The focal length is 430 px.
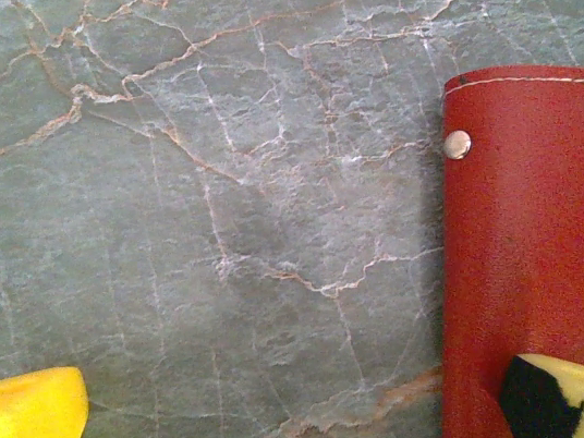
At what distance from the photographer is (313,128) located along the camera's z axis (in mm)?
106

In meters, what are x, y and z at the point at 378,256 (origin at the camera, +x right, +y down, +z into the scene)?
(0.021, 0.009, 0.105)

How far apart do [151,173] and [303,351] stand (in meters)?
0.056

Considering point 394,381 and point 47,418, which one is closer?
point 47,418

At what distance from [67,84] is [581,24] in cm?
13.4

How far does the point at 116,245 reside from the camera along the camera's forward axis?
0.100m

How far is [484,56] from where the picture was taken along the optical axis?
0.365ft

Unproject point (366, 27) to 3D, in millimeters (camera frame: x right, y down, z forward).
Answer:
(19, -49, 110)

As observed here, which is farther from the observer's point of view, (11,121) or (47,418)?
(11,121)

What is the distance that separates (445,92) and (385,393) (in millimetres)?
72

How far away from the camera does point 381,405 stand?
10.1 centimetres

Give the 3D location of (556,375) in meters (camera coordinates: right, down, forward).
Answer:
(0.048, 0.029, 0.078)

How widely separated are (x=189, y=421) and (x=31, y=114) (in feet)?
0.267

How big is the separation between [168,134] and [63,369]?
5.7cm

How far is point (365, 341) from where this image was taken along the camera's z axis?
103 millimetres

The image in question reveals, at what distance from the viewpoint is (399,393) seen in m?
0.102

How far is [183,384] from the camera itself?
98 millimetres

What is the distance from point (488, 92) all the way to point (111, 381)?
0.106 meters

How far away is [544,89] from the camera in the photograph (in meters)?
0.093

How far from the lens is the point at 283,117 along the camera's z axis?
10.6 centimetres

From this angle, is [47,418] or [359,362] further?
[359,362]
